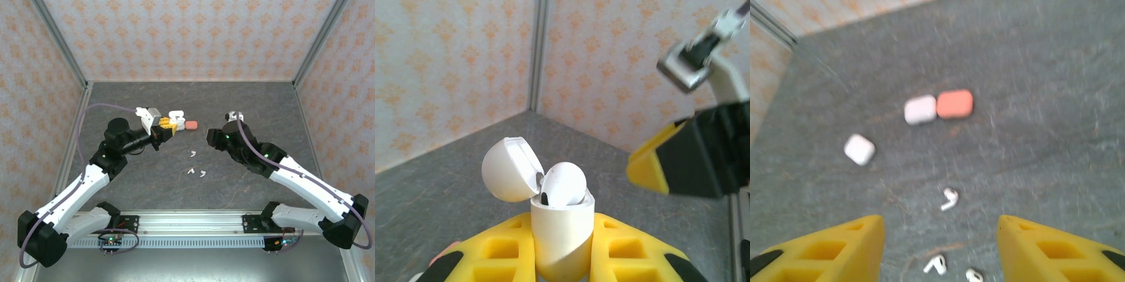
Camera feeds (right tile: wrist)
### The salmon-pink case at (954, 103) sits on which side of the fingers, left or right? Answer in JSON.
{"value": "right"}

